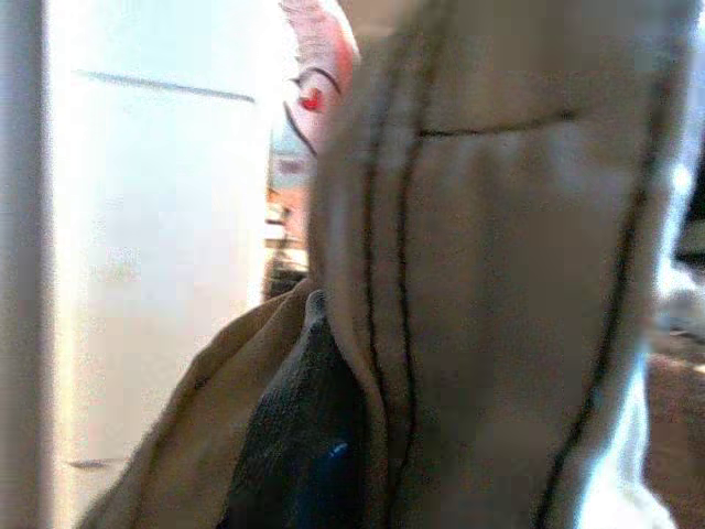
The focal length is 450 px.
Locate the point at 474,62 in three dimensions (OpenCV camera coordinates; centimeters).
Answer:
(1.8, -3.1, 6.8)

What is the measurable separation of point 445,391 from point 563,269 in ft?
0.081

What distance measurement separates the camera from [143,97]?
0.322 m

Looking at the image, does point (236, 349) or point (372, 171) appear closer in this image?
point (372, 171)

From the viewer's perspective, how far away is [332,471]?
0.060m

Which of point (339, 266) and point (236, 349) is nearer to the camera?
point (339, 266)

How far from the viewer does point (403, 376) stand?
6.9 centimetres

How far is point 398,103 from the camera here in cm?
7.1

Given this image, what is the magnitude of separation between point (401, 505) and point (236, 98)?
13.32 inches

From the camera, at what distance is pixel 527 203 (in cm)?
6.2

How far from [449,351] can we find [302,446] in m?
0.025

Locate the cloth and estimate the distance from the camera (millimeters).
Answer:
(497,277), 64 millimeters

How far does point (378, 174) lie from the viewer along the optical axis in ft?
0.232

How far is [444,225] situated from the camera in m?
0.066

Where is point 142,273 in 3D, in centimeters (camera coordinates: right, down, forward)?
(-15.6, 0.7, 32.6)

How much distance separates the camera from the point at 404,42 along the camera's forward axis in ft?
0.238
